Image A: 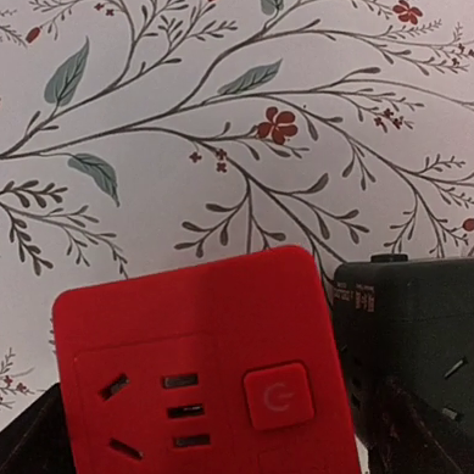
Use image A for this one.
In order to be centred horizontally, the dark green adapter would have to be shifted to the left.
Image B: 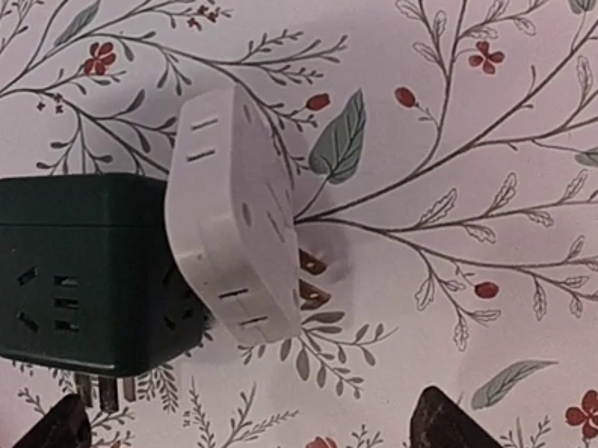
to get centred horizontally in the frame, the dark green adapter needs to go right.
